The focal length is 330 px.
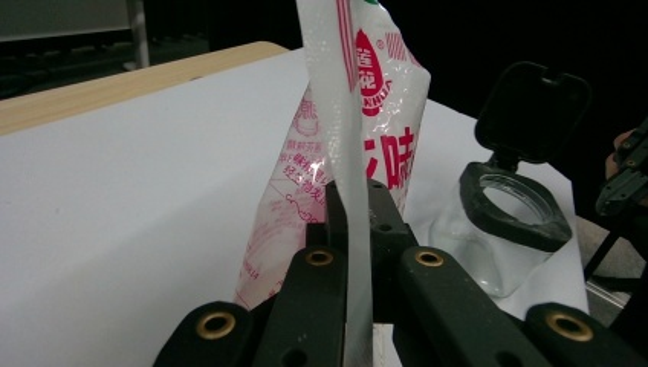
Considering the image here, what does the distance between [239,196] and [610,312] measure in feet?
4.663

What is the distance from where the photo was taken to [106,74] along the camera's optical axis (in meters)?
1.763

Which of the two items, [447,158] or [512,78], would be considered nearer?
[512,78]

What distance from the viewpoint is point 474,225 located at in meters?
0.249

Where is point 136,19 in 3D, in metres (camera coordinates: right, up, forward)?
(-0.920, 0.807, 1.614)

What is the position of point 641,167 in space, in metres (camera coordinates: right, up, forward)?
(0.278, 0.014, 0.289)

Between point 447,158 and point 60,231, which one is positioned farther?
point 447,158

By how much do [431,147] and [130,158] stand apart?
1.188 feet

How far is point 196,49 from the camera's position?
220.2 cm

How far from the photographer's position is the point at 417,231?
12.70 inches

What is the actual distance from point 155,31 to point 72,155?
7.231 feet

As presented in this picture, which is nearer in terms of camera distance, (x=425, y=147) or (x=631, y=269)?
(x=425, y=147)

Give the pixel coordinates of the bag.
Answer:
[359, 129]

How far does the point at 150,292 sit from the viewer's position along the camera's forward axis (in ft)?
0.718

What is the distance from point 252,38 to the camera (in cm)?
154.9

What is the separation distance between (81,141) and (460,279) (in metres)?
0.358

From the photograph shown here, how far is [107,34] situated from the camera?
6.031 feet

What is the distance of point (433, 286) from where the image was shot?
6.3cm
